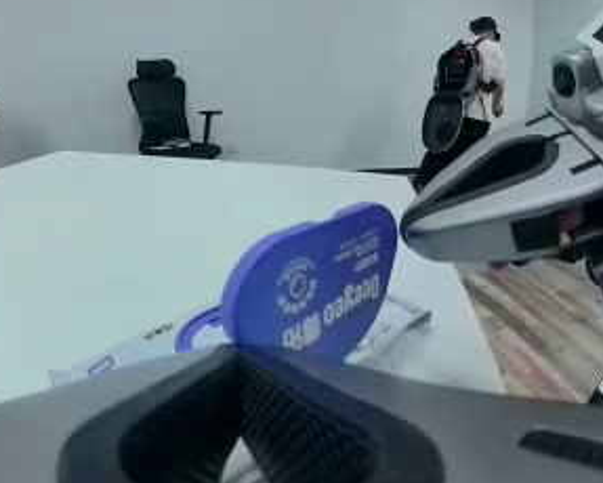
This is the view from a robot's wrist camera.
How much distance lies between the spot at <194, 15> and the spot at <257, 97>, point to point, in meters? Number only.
0.92
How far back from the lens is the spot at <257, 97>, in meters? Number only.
2.67
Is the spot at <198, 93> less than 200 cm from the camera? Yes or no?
no
